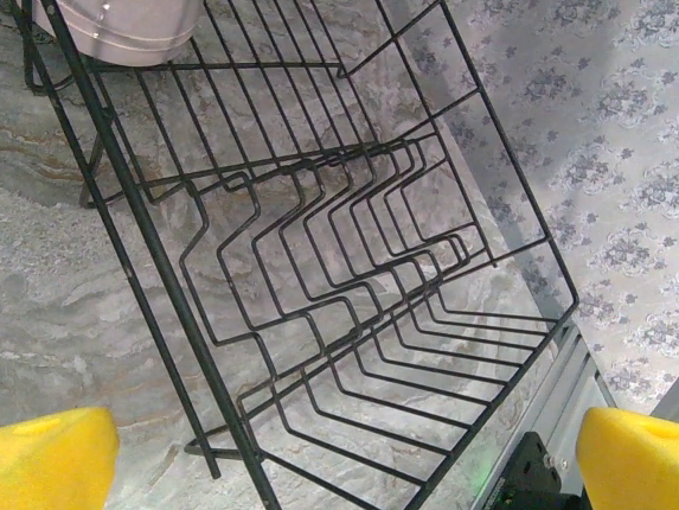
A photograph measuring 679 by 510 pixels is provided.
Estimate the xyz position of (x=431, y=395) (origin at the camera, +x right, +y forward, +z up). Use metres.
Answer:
(0.082, 0.412, -0.125)

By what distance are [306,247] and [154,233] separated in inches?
8.00

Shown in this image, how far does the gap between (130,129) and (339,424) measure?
249mm

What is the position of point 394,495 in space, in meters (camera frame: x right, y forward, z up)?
(0.042, 0.352, -0.183)

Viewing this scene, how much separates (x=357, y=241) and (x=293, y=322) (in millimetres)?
104

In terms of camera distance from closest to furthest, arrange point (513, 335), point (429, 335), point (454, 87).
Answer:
1. point (429, 335)
2. point (513, 335)
3. point (454, 87)

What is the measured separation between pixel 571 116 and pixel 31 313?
57.9cm

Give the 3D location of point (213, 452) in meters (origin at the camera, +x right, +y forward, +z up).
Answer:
(-0.061, 0.223, -0.096)

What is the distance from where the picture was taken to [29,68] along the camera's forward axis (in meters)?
0.264

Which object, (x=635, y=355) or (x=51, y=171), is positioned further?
(x=635, y=355)

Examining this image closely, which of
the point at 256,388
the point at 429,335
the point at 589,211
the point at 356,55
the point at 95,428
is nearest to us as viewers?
the point at 95,428

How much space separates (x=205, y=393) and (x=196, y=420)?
6.6cm

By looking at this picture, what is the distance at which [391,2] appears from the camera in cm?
64.5

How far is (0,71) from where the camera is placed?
0.857 feet

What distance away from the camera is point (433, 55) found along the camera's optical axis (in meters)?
0.637

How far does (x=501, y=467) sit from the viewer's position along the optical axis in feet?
1.465

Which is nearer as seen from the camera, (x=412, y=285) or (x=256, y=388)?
(x=256, y=388)

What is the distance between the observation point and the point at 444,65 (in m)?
0.633

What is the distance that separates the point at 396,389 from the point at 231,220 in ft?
0.632

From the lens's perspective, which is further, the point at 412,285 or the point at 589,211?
the point at 589,211

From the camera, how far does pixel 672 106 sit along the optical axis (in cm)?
49.6

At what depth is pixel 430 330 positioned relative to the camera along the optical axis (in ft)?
1.433

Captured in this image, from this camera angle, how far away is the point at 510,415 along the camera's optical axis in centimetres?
48.0
